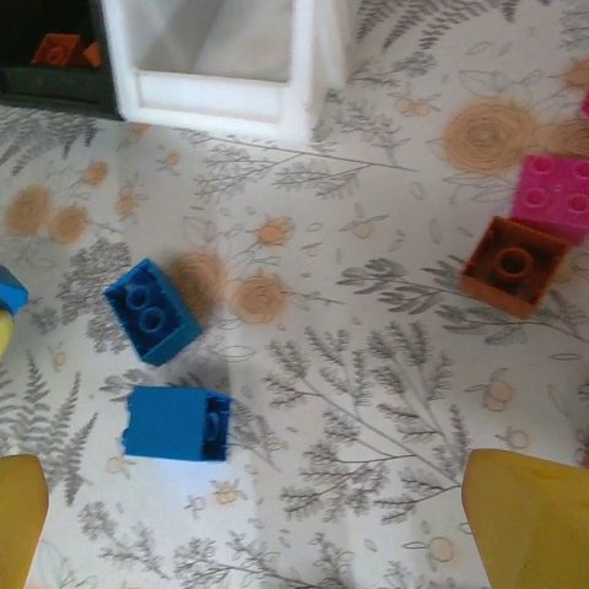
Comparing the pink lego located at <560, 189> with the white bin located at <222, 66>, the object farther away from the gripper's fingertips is the white bin.
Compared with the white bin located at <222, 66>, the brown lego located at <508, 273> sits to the right in the photo.
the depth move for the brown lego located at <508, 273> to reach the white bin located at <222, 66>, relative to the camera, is farther
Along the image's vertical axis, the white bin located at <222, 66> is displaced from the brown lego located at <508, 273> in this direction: up.
